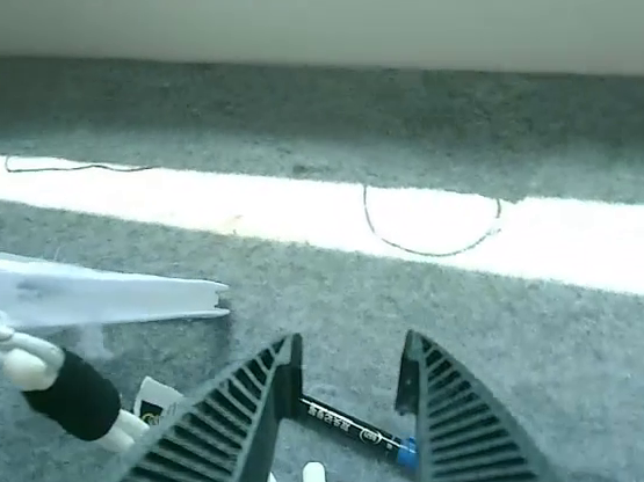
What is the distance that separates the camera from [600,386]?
272 millimetres

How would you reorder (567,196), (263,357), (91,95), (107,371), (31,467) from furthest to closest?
1. (91,95)
2. (567,196)
3. (107,371)
4. (31,467)
5. (263,357)

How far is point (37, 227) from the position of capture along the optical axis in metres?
0.395

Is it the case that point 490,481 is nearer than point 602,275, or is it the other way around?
point 490,481

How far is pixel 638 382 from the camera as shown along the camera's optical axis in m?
0.271

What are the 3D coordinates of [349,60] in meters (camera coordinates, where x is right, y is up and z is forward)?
(0.025, 0.163, 0.475)

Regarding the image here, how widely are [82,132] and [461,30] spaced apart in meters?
0.331

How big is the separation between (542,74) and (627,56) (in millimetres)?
64

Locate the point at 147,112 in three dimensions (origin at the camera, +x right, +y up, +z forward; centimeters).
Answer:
(-15.2, 11.2, 46.8)

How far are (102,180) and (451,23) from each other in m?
0.307

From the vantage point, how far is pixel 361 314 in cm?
31.5

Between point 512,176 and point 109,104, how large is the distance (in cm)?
35.4

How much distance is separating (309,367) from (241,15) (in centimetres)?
32.3

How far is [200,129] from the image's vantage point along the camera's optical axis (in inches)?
17.58

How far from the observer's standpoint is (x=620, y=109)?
40.2cm

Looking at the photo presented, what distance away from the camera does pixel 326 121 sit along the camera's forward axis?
43.5 centimetres

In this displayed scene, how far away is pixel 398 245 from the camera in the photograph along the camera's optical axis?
0.345 meters

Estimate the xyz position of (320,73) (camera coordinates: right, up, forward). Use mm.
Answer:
(-1, 152, 476)

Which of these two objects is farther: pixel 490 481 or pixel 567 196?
pixel 567 196

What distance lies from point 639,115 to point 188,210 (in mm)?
349

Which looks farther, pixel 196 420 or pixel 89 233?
pixel 89 233

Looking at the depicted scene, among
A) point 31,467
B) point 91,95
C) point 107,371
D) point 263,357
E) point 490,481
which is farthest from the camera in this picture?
point 91,95

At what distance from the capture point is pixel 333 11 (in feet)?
1.446
